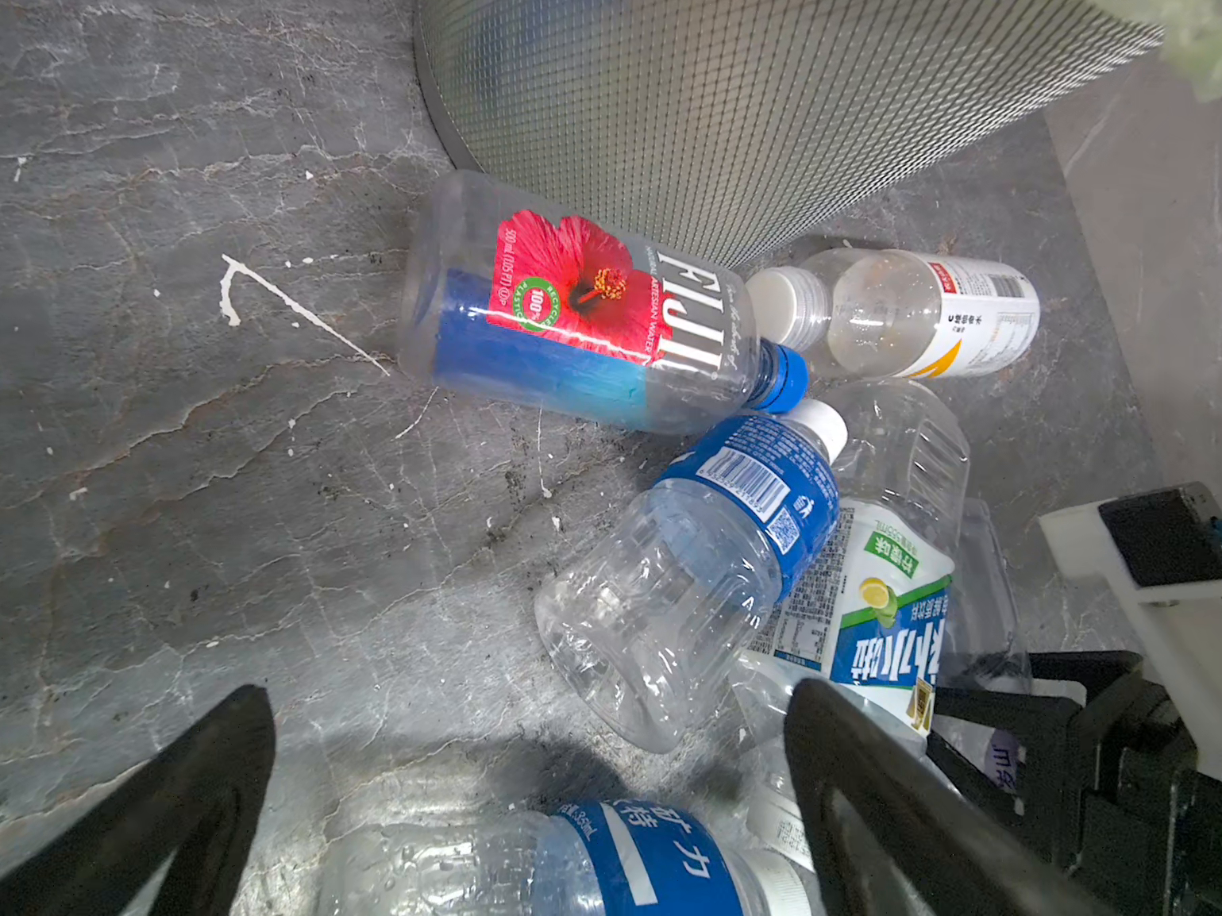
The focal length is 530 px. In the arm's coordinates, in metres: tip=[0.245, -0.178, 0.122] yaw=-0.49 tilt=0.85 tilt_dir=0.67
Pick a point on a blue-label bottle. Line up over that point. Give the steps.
Blue-label bottle: pixel (686, 575)
Spot straight below the gripper: (404, 656)
Offset right in the image ≈ 0.085 m
Offset up in the image ≈ 0.026 m
Image right, in the arm's axes = (cos(yaw), sin(yaw)) = (cos(-0.49), sin(-0.49)) = (0.882, -0.471)
Image up, in the arm's axes = (-sin(yaw), cos(yaw)) = (0.471, 0.882)
Move = offset right × image right + offset up × image up = 0.085 × (0.882, -0.471) + 0.026 × (0.471, 0.882) = (0.087, -0.017) m
Goal = tip + move = (0.245, -0.178) + (0.087, -0.017) = (0.332, -0.195) m
Distance to move = √(0.087² + (-0.017)²) = 0.089 m
Lined up already (within 0.02 m)? 0.089 ≥ 0.02, so no
